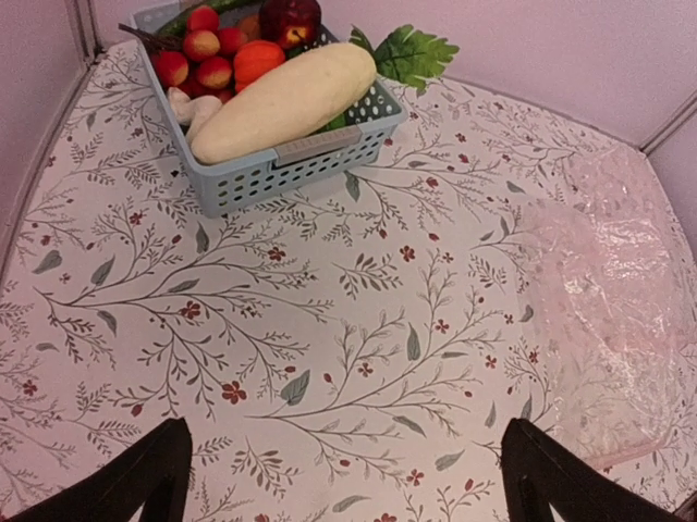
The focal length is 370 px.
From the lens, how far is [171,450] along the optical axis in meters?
0.082

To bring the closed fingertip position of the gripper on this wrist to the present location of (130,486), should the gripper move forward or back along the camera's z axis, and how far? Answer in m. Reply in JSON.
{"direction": "back", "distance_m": 0.033}

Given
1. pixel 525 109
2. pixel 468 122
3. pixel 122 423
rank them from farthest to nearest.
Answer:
1. pixel 525 109
2. pixel 468 122
3. pixel 122 423

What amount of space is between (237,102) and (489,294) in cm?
30.1

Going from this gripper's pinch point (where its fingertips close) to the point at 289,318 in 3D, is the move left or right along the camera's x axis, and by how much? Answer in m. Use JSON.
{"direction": "left", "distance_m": 0.047}

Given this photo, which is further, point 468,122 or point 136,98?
point 468,122

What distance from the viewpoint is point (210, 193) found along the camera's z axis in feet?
0.929

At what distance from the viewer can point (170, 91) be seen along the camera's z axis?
31.7cm

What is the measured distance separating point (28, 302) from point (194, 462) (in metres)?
0.203

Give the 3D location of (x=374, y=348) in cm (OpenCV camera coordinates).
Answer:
(2.5, 7.9, 31.2)

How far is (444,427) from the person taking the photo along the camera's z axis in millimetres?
293

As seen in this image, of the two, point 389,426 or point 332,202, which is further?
point 332,202

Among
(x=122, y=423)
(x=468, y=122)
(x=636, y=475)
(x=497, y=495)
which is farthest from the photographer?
(x=468, y=122)

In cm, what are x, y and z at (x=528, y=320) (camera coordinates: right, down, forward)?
(20.0, 6.9, 36.6)

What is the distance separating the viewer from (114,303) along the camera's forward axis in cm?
27.1

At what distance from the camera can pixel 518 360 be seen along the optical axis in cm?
34.1

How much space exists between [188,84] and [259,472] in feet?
1.209

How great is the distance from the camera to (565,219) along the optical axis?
0.458 metres

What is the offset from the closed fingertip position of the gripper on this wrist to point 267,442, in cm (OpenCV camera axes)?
(-6.0, 9.1, 16.3)

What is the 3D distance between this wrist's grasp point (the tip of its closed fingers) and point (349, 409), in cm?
20.3

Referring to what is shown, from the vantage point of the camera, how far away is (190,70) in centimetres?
33.1

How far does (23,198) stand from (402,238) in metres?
0.404

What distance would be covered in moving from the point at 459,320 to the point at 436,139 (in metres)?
0.239

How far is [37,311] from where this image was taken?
9.67 inches

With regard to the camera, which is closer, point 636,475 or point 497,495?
point 497,495

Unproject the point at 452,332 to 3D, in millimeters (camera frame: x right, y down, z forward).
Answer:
(102, 72, 337)

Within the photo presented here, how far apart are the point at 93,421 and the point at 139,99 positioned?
1.156ft
